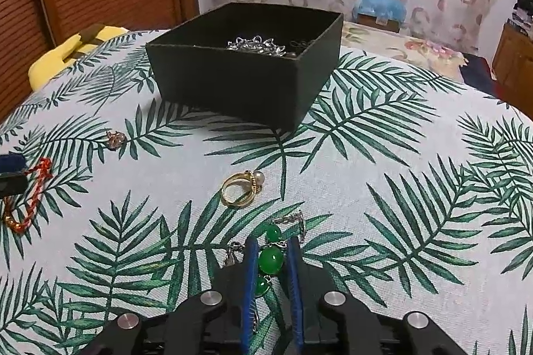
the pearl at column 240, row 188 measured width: 2.6 cm.
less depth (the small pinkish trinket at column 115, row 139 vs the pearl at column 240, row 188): The pearl.
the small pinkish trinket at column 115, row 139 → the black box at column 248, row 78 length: 11.4 cm.
